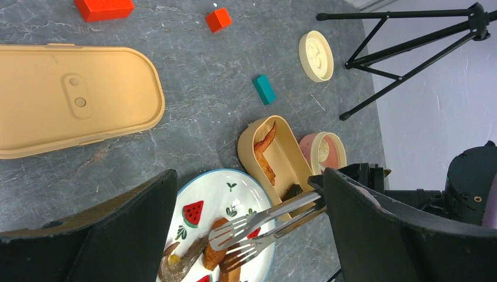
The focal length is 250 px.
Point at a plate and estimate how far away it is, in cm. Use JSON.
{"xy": [223, 191], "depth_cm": 37.3}
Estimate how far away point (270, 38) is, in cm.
49.8
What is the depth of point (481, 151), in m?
0.204
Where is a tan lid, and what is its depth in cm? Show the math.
Position in the image: (81, 96)
Endpoints: (82, 46), (82, 144)
Size in the image = 144 - 46 = 98 px
Actual size: about 10.3 cm
Depth = focal length * actual size / size in the image = 250 * 10.3 / 98 = 26.3 cm
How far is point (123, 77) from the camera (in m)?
0.292
